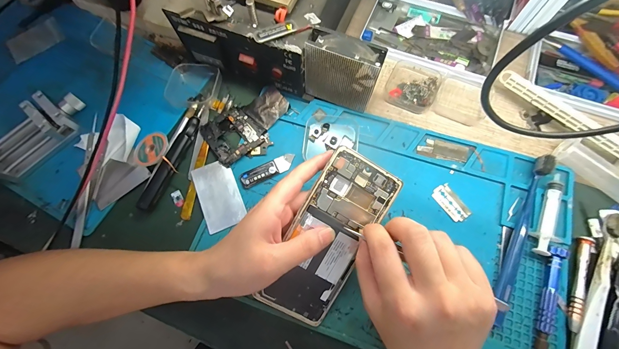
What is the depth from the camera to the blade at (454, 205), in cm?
29.8
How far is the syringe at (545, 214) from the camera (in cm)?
28.2
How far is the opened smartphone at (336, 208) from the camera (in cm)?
25.3
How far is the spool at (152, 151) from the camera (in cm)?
31.9
